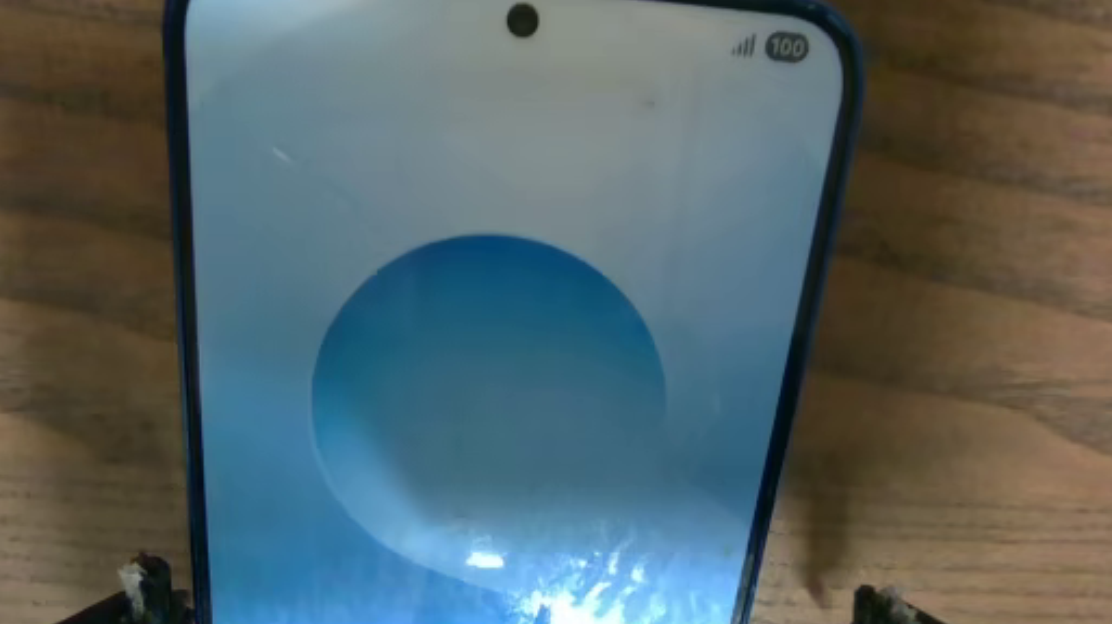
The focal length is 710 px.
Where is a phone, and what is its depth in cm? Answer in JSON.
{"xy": [508, 189], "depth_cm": 7.9}
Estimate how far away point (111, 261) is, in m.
0.089
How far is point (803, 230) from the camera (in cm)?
8.1
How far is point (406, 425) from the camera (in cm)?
8.7
